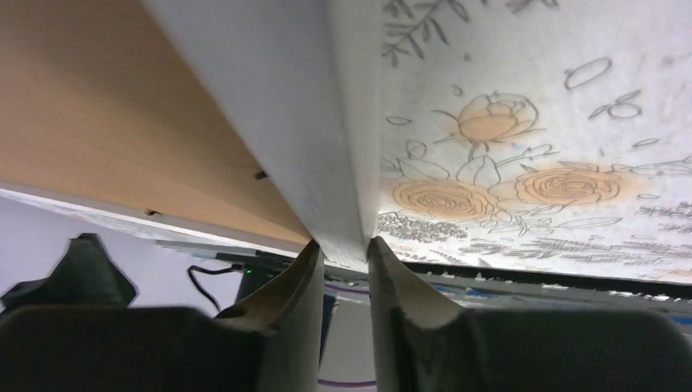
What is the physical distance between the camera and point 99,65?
0.294ft

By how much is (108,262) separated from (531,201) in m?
0.292

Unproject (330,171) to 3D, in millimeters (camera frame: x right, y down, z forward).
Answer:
(-4, -7, 82)

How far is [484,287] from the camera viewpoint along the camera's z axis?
11.31 inches

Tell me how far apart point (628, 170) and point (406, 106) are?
0.057 metres

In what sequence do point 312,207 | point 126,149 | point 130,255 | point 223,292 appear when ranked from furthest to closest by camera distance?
point 223,292 → point 130,255 → point 126,149 → point 312,207

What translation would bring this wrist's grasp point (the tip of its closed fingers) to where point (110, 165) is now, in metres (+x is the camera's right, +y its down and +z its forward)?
(-0.118, -0.036, 0.024)

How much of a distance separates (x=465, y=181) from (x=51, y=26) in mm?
114

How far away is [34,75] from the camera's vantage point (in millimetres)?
103

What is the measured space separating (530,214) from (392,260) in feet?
0.174

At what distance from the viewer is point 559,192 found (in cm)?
10.4

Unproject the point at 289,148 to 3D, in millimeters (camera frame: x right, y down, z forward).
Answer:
(-13, -11, 75)

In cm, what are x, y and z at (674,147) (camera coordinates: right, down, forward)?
(6.8, -1.1, 7.3)

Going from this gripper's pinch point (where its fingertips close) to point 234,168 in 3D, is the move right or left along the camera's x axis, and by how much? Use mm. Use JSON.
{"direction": "left", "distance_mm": 44}

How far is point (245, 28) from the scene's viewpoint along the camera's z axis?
47 millimetres

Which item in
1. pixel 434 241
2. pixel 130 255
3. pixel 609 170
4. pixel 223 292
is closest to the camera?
pixel 609 170

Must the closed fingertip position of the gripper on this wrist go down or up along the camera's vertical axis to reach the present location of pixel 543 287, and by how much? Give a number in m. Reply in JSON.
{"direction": "down", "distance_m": 0.042}

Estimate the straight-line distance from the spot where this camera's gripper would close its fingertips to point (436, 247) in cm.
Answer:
7.3

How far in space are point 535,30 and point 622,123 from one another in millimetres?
32

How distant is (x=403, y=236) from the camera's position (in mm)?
193

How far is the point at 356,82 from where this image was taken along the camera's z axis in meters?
0.060

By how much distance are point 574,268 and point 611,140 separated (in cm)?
12.6

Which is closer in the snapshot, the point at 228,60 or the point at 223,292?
the point at 228,60

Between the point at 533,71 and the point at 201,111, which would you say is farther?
the point at 201,111

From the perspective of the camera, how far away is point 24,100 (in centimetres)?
12.2

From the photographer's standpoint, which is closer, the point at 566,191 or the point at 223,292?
the point at 566,191

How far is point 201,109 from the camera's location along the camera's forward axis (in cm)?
9.7
